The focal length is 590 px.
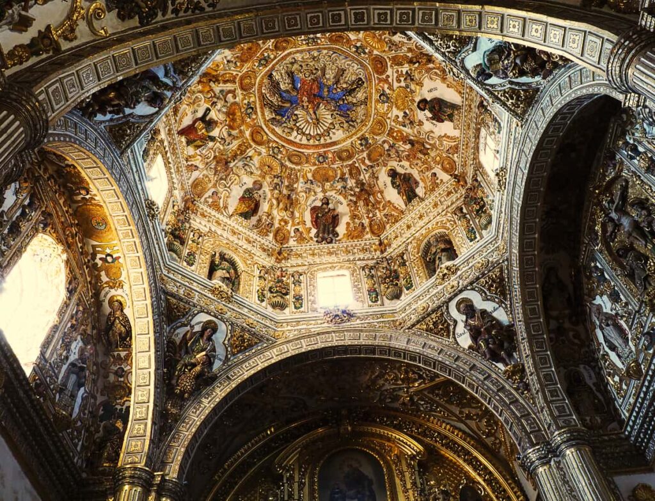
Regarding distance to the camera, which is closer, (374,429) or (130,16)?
(130,16)

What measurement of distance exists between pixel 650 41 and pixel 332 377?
32.1ft

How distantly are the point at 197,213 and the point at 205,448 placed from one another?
5.89m

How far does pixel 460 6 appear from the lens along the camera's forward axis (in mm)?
8820

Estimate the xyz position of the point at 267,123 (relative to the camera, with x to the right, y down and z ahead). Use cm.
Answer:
(-172, -360, 1669)

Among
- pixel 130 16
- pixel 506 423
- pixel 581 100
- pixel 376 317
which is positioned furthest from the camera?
pixel 376 317

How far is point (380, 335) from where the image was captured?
13602 millimetres

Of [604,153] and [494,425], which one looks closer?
[604,153]

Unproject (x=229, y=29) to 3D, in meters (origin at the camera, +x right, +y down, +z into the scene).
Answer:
(-1.50, -3.38, 8.98)

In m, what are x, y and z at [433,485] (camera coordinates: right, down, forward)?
(2.40, 5.34, 13.30)

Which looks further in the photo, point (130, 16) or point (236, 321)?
point (236, 321)

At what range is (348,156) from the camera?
56.2 feet

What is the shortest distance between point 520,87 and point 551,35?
2.71m

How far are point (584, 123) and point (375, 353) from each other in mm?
6551

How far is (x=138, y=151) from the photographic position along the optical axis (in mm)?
12469

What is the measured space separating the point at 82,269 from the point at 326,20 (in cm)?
702

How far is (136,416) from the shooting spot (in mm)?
11664

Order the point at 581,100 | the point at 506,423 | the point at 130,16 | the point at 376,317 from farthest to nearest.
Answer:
the point at 376,317, the point at 506,423, the point at 581,100, the point at 130,16

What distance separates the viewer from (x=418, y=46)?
14664mm

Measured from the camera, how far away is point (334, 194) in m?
17.2

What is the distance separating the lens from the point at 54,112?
7289 mm

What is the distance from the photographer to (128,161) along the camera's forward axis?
39.4ft

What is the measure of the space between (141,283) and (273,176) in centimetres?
586
